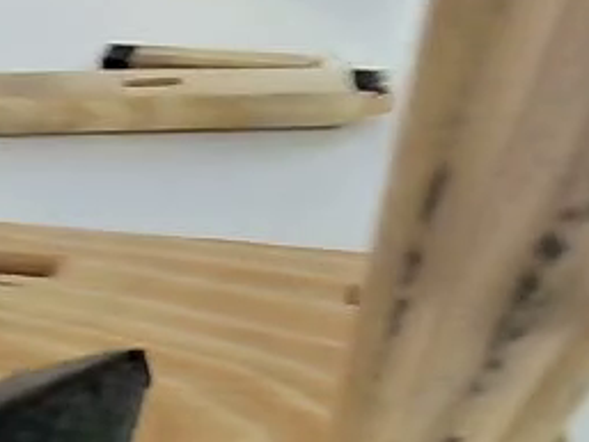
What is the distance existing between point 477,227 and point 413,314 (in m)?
0.018

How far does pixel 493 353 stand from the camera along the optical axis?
0.100 meters

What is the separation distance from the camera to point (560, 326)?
9.5cm

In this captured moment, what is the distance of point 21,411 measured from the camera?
0.069 metres

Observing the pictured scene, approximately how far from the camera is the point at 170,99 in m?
0.370

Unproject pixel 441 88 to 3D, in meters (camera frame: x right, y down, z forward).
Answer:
(0.016, -0.014, 0.079)

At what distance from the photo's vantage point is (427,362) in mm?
104

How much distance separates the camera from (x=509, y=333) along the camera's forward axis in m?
0.097

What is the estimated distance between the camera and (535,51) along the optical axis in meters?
0.074

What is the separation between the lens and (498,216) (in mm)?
85

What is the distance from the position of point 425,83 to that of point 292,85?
0.992 ft

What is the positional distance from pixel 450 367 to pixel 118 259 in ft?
0.520

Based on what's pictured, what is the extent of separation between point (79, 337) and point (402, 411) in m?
0.124

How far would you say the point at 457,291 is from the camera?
93 mm

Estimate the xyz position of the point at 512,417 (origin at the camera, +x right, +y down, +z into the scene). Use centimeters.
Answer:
(3.7, 3.3, 11.1)

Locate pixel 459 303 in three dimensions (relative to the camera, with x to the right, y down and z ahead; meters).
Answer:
(0.023, 0.011, 0.094)
